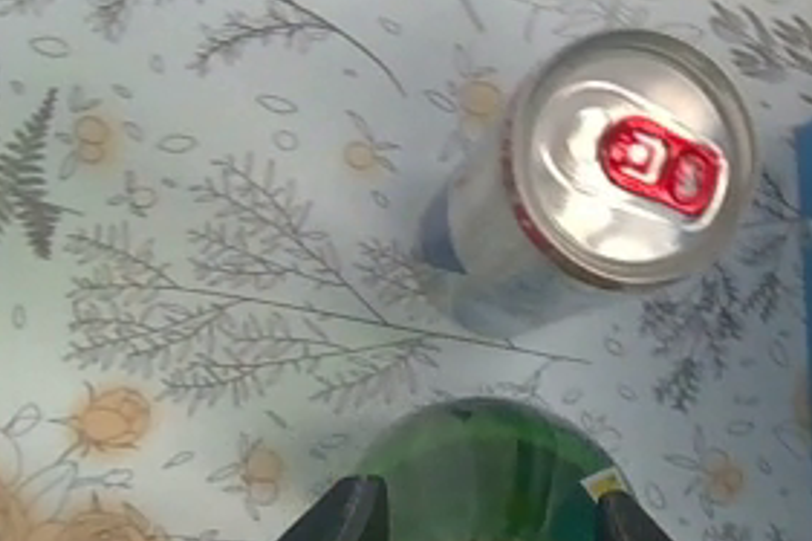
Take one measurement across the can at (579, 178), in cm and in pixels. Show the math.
True size ~ 4.6 cm
Edges: (543, 68), (618, 293)
Size in the image = sqrt((618 - 543)**2 + (293 - 68)**2) = 237 px
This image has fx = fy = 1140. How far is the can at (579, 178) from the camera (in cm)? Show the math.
Distance = focal length * true size / size in the image = 1140 * 4.6 / 237 = 22.1 cm
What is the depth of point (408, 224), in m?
0.349
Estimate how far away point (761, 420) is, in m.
0.369
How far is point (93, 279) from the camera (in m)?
0.328
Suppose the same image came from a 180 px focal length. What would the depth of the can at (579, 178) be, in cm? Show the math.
Distance = focal length * true size / size in the image = 180 * 4.6 / 237 = 3.5 cm
